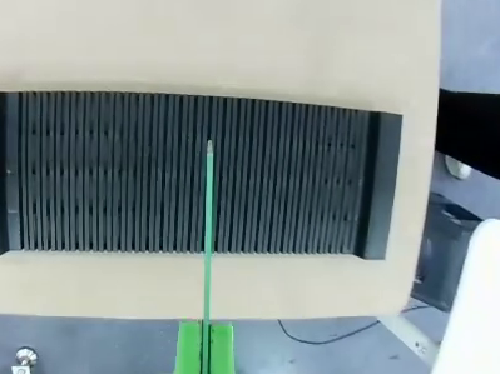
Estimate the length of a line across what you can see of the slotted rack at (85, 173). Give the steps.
Physical span ≈ 17.7 cm
Edges: (185, 253), (186, 95)
Span in the image = sqrt((186 - 185)^2 + (253 - 95)^2) = 158 px
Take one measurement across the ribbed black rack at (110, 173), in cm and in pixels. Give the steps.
Physical span ≈ 17.6 cm
Edges: (185, 252), (186, 95)
Span in the image = sqrt((186 - 185)^2 + (252 - 95)^2) = 157 px
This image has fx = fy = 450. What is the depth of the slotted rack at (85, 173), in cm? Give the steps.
Depth = focal length * physical span / span in the image = 450 * 17.7 / 158 = 50.4 cm
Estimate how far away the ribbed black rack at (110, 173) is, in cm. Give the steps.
Depth = focal length * physical span / span in the image = 450 * 17.6 / 157 = 50.4 cm
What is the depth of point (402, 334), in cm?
87.8
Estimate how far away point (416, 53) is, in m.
0.504
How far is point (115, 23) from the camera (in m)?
0.455
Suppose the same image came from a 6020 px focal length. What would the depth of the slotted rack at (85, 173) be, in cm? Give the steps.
Depth = focal length * physical span / span in the image = 6020 * 17.7 / 158 = 674.4 cm
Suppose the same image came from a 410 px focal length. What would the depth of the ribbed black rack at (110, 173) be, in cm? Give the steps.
Depth = focal length * physical span / span in the image = 410 * 17.6 / 157 = 46.0 cm
